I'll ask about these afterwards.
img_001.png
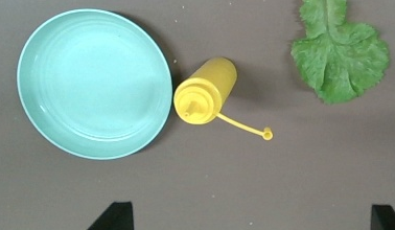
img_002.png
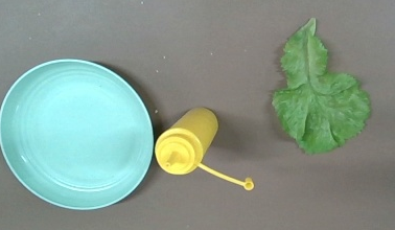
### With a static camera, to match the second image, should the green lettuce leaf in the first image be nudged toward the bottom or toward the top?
toward the bottom

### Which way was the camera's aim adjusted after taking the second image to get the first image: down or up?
down

